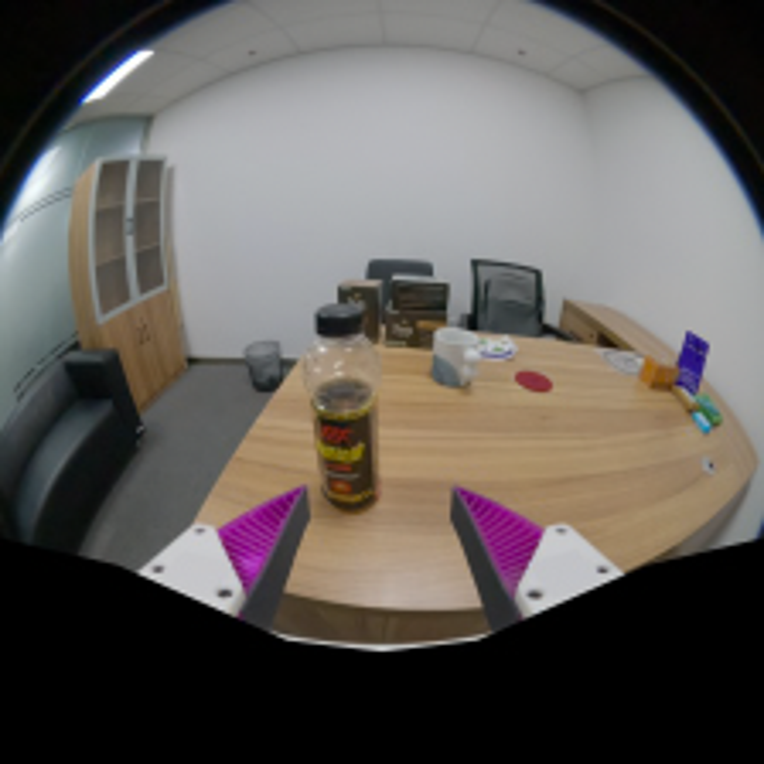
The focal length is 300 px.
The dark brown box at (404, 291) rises 6.6 inches from the work surface.
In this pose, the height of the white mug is 3.6 inches.
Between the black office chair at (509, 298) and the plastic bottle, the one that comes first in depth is the plastic bottle.
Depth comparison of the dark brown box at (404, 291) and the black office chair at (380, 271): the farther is the black office chair.
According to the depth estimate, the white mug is 21.3 inches from the camera.
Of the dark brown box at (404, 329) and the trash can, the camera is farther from the trash can.
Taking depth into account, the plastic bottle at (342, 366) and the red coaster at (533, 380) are 20.8 inches apart.
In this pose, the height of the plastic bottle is 8.9 inches.
